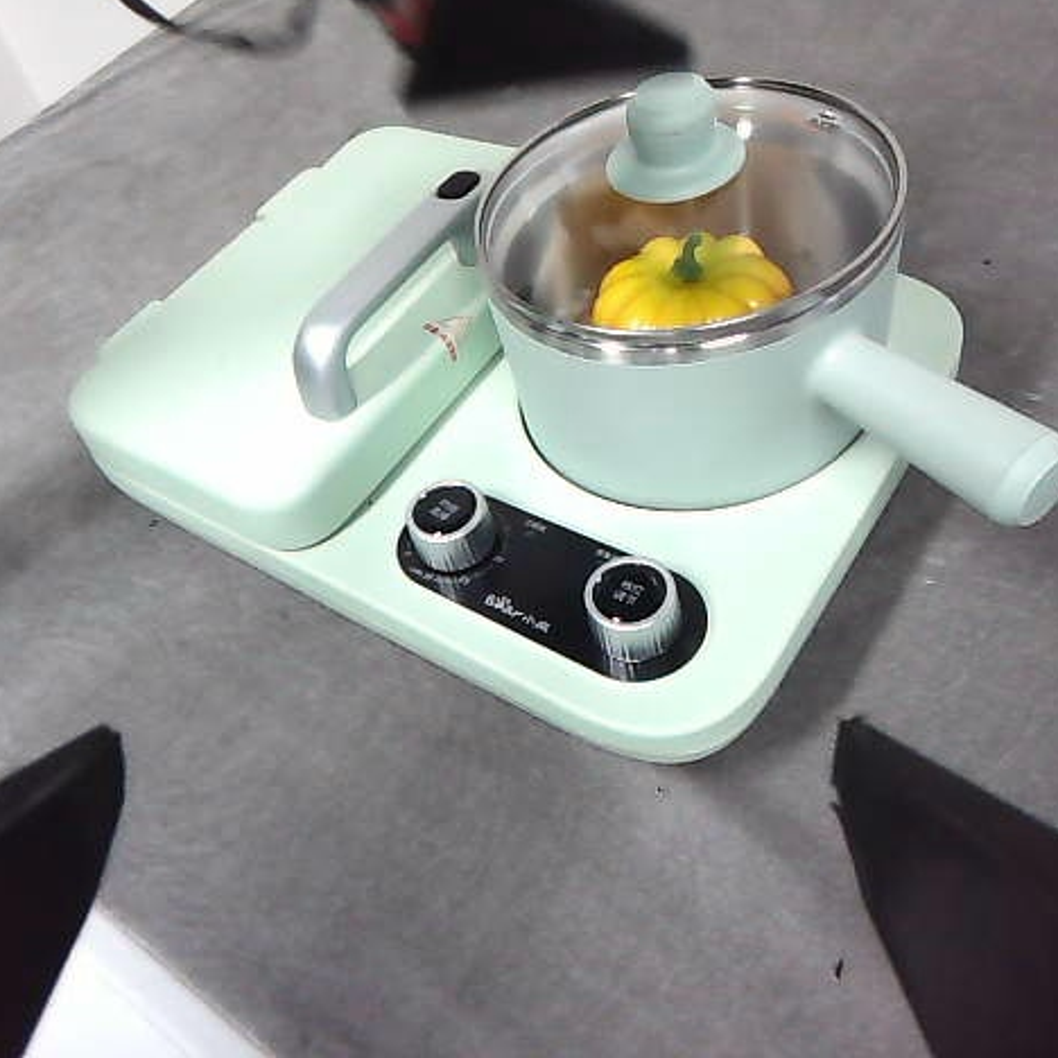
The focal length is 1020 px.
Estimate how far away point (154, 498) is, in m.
0.48
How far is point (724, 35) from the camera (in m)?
0.74
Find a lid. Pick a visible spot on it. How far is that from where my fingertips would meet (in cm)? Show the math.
Where the fingertips would meet: pixel (482, 757), depth: about 12.3 cm
Lid: pixel (695, 175), depth: about 35.9 cm
Forward = object depth - fingertip depth = 35.9 - 12.3 = 23.6 cm
Right of the fingertips: about 7.6 cm
Down from the fingertips: about -14.8 cm
Distance = sqrt(forward^2 + right^2 + down^2) = sqrt(23.6^2 + 7.6^2 + (-14.8)^2) = 28.9 cm
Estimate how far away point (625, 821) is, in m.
0.39
